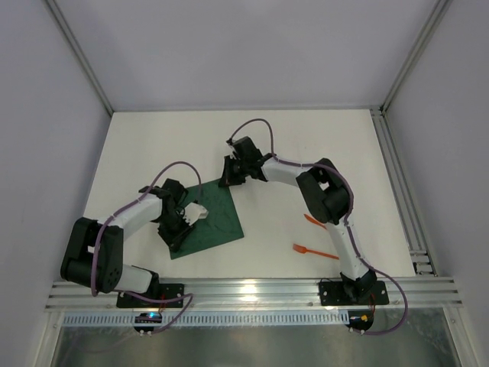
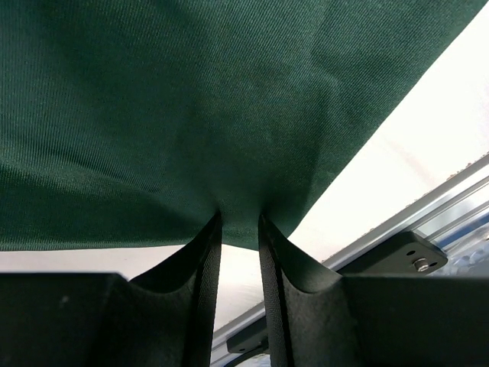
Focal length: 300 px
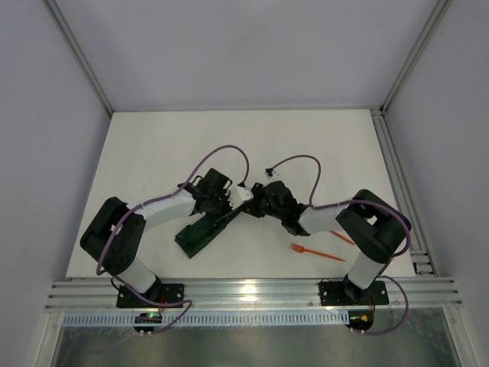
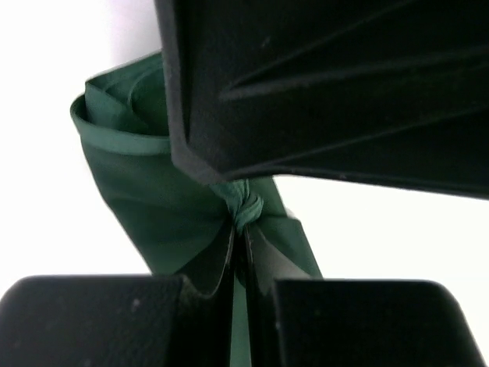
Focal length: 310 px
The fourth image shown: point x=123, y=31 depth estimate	5.1 inches
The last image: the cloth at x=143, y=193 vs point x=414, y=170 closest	point x=414, y=170
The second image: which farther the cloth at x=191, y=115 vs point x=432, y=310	the cloth at x=191, y=115
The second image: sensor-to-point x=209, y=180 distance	5.0 inches
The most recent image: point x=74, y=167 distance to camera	6.0 inches
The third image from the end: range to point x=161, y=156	4.5 inches
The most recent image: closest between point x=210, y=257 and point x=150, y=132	point x=210, y=257
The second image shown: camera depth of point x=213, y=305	4.2 inches
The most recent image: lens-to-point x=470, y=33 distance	1.4 inches
